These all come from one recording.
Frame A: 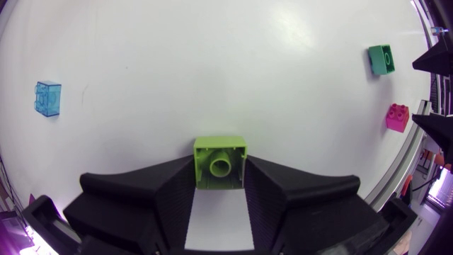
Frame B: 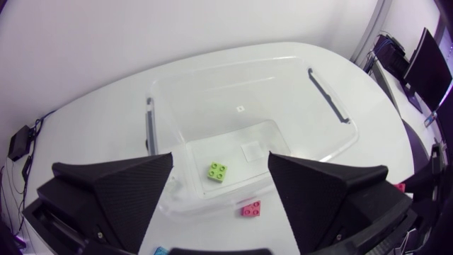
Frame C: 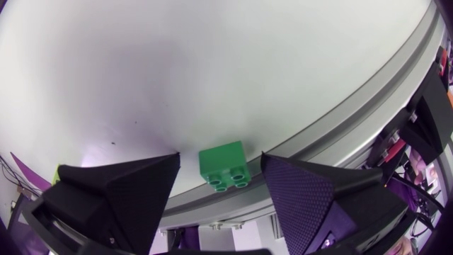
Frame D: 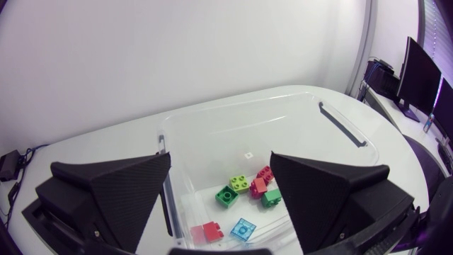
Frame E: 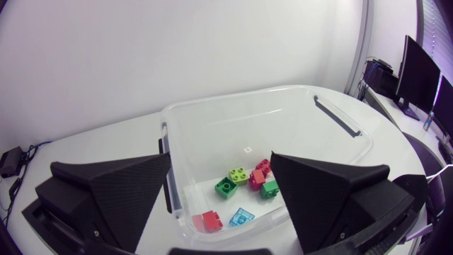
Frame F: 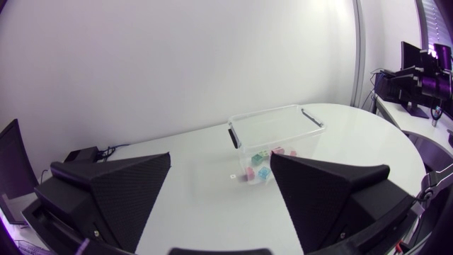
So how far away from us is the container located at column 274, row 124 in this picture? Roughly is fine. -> 565 mm
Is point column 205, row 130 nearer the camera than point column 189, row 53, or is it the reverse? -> point column 189, row 53
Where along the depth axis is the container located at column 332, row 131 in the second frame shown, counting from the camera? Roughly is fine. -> 229 mm
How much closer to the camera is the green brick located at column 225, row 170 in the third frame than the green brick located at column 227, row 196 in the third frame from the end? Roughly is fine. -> 177 mm
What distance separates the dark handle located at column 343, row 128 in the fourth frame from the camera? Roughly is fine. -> 216 mm
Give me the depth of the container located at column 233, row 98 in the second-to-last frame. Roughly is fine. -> 247 mm
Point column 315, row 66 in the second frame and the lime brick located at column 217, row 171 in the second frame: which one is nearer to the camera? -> the lime brick located at column 217, row 171 in the second frame
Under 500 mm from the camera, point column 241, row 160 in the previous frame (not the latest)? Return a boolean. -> true
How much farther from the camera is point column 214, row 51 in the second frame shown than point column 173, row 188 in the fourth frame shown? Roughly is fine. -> 436 mm
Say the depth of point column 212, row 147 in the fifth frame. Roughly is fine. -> 272 mm
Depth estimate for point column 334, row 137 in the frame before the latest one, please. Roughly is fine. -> 240 mm
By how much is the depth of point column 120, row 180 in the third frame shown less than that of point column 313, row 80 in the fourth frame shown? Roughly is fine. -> 772 mm
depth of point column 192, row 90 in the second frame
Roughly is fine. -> 250 mm
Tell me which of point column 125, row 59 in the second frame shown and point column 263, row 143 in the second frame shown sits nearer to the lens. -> point column 263, row 143 in the second frame shown
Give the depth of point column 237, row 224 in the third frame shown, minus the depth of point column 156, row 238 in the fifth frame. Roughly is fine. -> -52 mm
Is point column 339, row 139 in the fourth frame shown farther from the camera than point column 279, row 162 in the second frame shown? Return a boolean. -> true
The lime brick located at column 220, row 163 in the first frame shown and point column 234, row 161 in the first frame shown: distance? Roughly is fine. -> 9 mm
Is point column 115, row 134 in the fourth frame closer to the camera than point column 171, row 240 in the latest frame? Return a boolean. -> false
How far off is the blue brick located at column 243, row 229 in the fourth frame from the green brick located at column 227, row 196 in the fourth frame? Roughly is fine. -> 75 mm
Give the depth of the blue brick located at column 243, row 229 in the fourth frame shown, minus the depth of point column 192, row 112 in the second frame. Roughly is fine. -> -71 mm
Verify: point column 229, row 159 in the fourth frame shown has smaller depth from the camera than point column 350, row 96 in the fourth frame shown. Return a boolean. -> true
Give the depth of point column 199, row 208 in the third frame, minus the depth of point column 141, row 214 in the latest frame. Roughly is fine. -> 77 mm
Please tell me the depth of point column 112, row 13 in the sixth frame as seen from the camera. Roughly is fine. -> 491 mm
